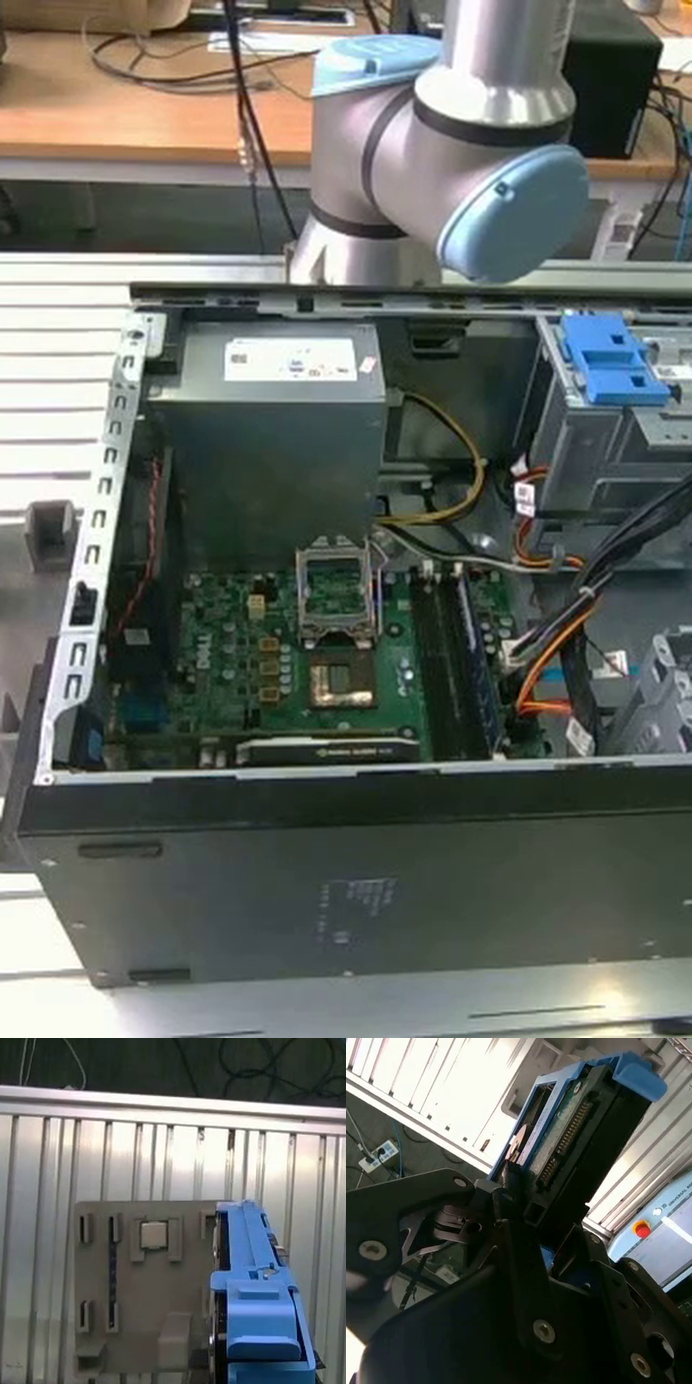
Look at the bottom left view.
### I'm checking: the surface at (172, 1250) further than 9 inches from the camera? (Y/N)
Y

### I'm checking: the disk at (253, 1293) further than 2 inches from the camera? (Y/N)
Y

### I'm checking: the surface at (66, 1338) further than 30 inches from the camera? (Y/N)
N

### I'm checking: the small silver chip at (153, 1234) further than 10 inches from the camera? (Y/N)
Y

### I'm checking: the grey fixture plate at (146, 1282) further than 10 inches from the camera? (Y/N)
Y

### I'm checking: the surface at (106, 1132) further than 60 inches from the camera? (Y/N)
N

